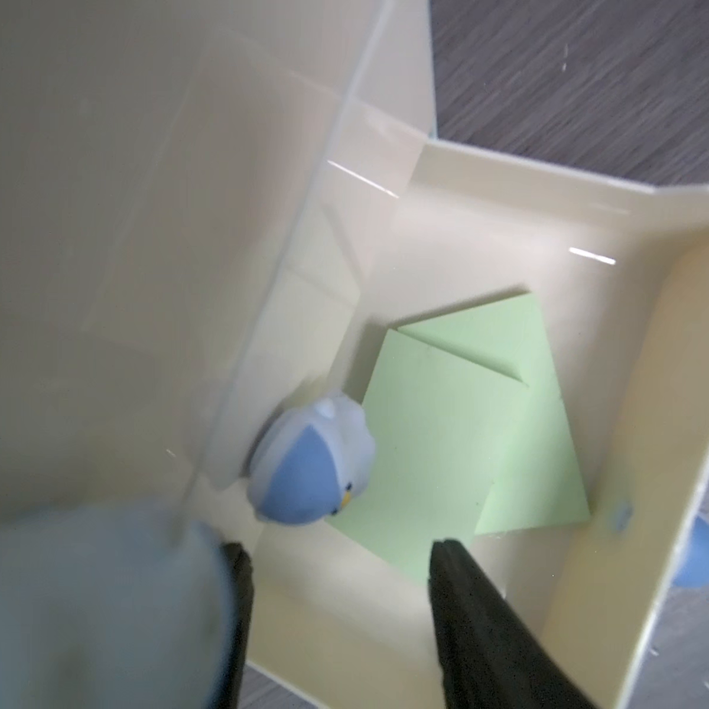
Looking at the gripper, you'd find the light green sticky notes at (x=448, y=431) off to the right in this shot.
Horizontal move in the image needed to bring the bluish knob at (x=703, y=557) to the light green sticky notes at (x=448, y=431): left.
The vertical direction in the picture that takes the bluish knob at (x=703, y=557) to the light green sticky notes at (x=448, y=431) is up.
